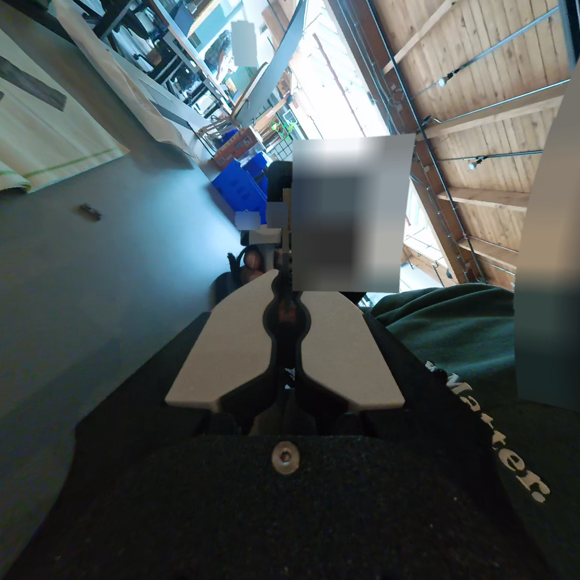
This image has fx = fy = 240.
distance camera the big paper sheet at (x=47, y=138)
Use feet. Format: JSON
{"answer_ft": 0.7}
Estimate how far the big paper sheet at (x=47, y=138) lies from the grey table at (x=110, y=282) in the physical scene. Use feet. Format: JSON
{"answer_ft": 0.5}
If I'm looking through this camera, how far away is the grey table at (x=110, y=282) (feet)? Format: JSON
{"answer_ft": 0.6}
Find the distance between the surface at (x=459, y=182) and the camera. Use feet. Format: JSON
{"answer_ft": 14.3}
